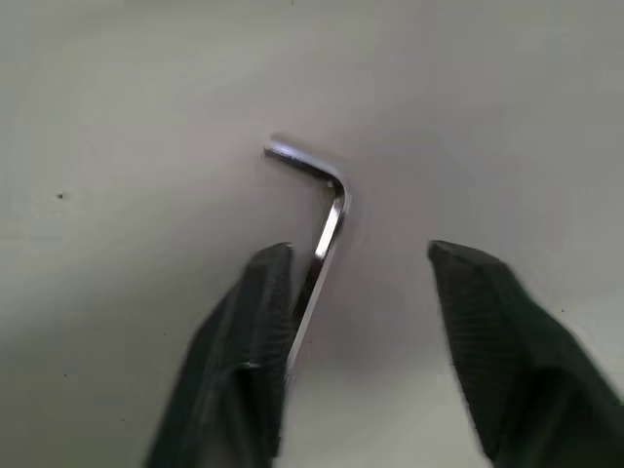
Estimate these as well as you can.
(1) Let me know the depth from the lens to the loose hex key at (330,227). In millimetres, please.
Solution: The camera is 110 millimetres from the loose hex key at (330,227).
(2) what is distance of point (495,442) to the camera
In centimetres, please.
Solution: It's about 7.0 centimetres away.
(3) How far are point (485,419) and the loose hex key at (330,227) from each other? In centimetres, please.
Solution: Roughly 5.9 centimetres.
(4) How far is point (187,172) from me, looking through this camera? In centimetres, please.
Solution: Around 10.6 centimetres.
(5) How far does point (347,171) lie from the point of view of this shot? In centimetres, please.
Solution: Approximately 11.1 centimetres.
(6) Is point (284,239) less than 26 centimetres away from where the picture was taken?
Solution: Yes.
